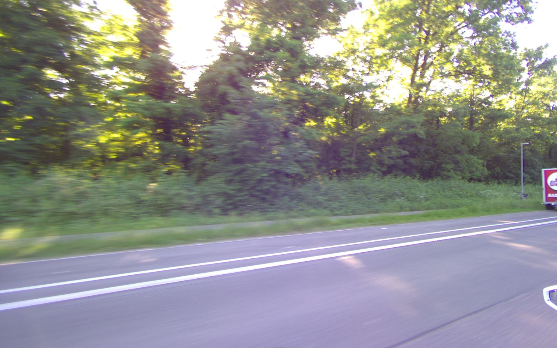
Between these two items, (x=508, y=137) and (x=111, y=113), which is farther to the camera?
(x=508, y=137)

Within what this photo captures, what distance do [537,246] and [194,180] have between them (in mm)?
13470

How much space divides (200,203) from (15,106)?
38.1 ft

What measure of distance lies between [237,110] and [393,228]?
11.0m

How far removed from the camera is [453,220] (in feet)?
37.7

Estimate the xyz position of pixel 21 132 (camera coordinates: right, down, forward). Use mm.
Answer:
(-12417, -1999, 13659)

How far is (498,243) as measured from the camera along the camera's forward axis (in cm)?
688

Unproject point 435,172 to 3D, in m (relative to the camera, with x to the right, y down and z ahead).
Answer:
(16.20, -0.41, 29.78)

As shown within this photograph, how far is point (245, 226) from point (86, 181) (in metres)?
6.83

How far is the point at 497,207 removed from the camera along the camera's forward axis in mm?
16867

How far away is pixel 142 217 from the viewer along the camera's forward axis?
10989 mm

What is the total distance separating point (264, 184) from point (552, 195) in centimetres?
1825

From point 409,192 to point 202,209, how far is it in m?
13.7

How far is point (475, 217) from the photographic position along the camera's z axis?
12.5 m

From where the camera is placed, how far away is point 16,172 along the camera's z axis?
1074 centimetres

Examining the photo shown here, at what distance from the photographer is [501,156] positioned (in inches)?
1425

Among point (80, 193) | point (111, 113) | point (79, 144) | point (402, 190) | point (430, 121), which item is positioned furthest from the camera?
point (430, 121)

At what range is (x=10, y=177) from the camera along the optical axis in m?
10.0

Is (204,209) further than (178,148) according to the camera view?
No

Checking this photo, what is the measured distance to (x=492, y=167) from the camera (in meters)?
37.1

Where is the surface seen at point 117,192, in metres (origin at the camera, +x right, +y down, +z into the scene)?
(-6.58, 0.65, 11.49)

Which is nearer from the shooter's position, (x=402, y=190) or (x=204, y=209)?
(x=204, y=209)

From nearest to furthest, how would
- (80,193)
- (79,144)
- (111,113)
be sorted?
(80,193) → (111,113) → (79,144)
